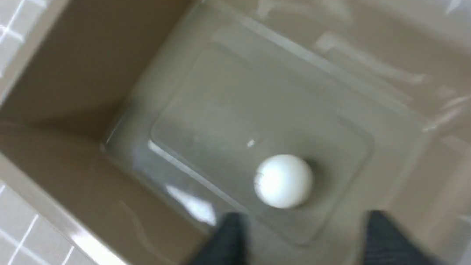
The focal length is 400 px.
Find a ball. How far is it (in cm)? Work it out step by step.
Pixel: (283, 180)
Opposite edges: (283, 154), (283, 208)
Size in the image = 208 − 154 = 54 px
Real size ≈ 4.2 cm
Distance from the camera = focal length × real size / size in the image = 400 × 4.2 / 54 = 31.1 cm
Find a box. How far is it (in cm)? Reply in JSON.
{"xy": [92, 61], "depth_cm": 33.3}
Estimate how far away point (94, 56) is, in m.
0.331
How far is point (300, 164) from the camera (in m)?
0.312
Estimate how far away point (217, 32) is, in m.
0.382
